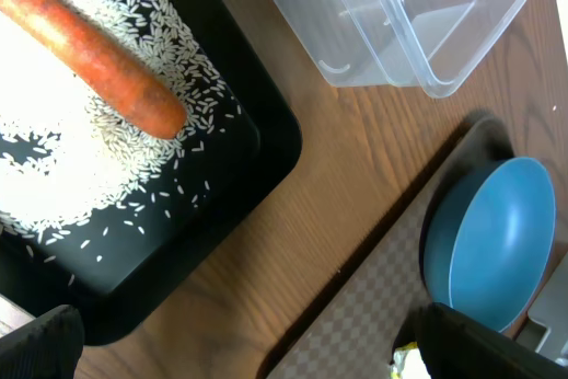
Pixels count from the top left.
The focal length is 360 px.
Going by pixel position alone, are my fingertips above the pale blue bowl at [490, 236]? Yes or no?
no
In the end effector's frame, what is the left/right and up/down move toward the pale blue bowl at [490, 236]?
29.2cm right, 15.8cm down
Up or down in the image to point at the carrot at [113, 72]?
up
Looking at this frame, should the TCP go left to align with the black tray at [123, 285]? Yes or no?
yes
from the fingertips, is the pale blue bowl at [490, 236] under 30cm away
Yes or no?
no
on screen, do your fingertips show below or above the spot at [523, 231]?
below
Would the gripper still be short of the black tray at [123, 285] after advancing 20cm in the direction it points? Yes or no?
no
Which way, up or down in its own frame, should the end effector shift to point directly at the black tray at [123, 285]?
down
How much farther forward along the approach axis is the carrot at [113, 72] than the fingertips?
12.5cm
